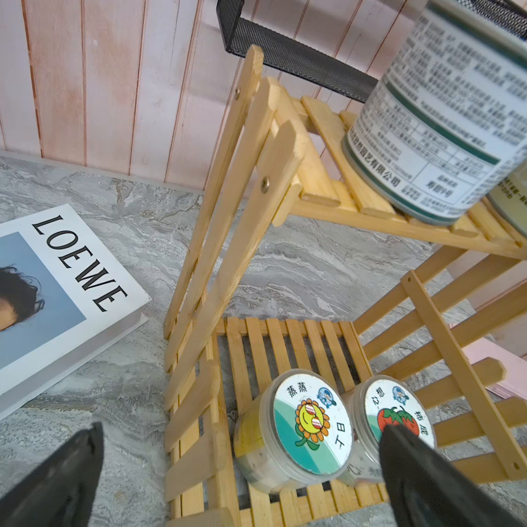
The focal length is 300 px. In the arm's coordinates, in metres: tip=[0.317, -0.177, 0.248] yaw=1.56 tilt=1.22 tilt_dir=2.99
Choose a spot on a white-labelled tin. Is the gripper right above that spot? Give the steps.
White-labelled tin: at (469, 99)
Going straight down, the gripper lands at: (150, 510)
Gap right in the image ~ 0.057 m
Gap up in the image ~ 0.089 m
Image right, in the arm's axes = (cos(yaw), sin(yaw)) = (cos(1.56), sin(1.56)) = (0.011, 1.000)
Image up, in the arm's axes = (-sin(yaw), cos(yaw)) = (-1.000, 0.011)
Move = gap right * image right + gap up * image up = 0.057 * (0.011, 1.000) + 0.089 * (-1.000, 0.011) = (-0.088, 0.058) m
New position = tip + move = (0.317, -0.177) + (-0.088, 0.058) = (0.229, -0.119) m
Distance to move = sqrt((-0.088)**2 + 0.058**2) = 0.105 m
Lined up (within 0.02 m)? 0.105 >= 0.02, so no
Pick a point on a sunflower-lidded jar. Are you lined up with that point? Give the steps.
Sunflower-lidded jar: at (294, 438)
Going straight down, the gripper lands at: (150, 510)
Gap right in the image ~ 0.090 m
Gap up in the image ~ 0.036 m
Image right, in the arm's axes = (cos(yaw), sin(yaw)) = (cos(1.56), sin(1.56)) = (0.011, 1.000)
Image up, in the arm's axes = (-sin(yaw), cos(yaw)) = (-1.000, 0.011)
Move = gap right * image right + gap up * image up = 0.090 * (0.011, 1.000) + 0.036 * (-1.000, 0.011) = (-0.035, 0.090) m
New position = tip + move = (0.317, -0.177) + (-0.035, 0.090) = (0.282, -0.087) m
Distance to move = sqrt((-0.035)**2 + 0.090**2) = 0.097 m
Lined up (within 0.02 m)? 0.097 >= 0.02, so no
